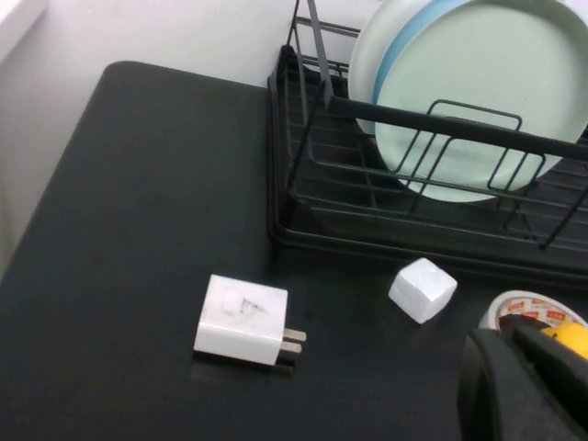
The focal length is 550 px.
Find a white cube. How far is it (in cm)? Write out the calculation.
Position in the image: (424, 288)
Edges: (400, 270), (443, 307)
Size in pixels = √((443 - 400)² + (307 - 270)²) = 57 px
Real size ≈ 4.5 cm
Depth = focal length · real size / size in pixels = 550 · 4.5 / 57 = 43.4 cm
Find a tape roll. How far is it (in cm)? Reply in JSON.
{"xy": [527, 303], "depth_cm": 44.6}
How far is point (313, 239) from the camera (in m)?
0.447
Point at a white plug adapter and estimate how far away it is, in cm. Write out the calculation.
Position in the image: (242, 323)
Edges: (203, 312), (305, 334)
Size in pixels = √((305 - 203)² + (334 - 312)²) = 104 px
Real size ≈ 6.8 cm
Depth = focal length · real size / size in pixels = 550 · 6.8 / 104 = 36.0 cm
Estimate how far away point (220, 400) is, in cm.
32.8
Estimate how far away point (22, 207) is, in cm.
77.8
